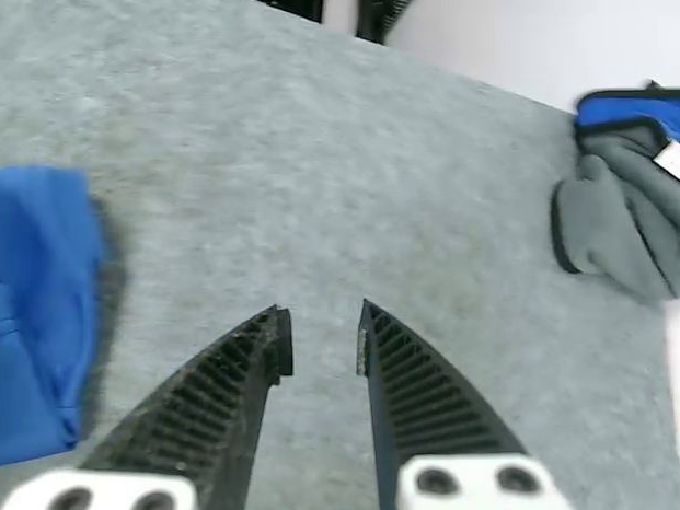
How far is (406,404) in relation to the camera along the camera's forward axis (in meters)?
0.097

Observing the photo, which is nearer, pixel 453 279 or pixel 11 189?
pixel 11 189

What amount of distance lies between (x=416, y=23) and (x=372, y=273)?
933 mm

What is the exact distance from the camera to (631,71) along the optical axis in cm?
73.5

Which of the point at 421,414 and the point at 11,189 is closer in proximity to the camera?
the point at 421,414

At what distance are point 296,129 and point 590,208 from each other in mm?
367

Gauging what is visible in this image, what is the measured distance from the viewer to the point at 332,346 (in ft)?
1.378

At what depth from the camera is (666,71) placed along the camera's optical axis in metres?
0.696

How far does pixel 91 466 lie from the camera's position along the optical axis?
0.258 ft

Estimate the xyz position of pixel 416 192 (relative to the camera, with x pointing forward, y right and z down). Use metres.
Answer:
(0.505, 0.078, -0.064)

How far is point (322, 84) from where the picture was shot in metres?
0.479

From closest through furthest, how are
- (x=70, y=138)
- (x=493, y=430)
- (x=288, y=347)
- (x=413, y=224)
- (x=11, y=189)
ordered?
(x=493, y=430) → (x=288, y=347) → (x=11, y=189) → (x=70, y=138) → (x=413, y=224)

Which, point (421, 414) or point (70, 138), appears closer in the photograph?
point (421, 414)

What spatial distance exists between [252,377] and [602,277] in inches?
23.64

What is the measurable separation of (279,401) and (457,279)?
0.222 metres

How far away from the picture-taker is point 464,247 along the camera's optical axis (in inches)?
20.42

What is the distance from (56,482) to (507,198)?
21.60 inches

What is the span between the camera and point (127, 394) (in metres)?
0.337

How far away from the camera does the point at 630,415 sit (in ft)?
1.887

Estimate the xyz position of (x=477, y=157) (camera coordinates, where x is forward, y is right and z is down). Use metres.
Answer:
(0.555, 0.153, -0.109)

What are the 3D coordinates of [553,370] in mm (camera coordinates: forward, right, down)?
(538, 227, 123)

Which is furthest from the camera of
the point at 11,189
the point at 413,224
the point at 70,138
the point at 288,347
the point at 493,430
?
the point at 413,224

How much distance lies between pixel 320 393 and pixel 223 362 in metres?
0.308
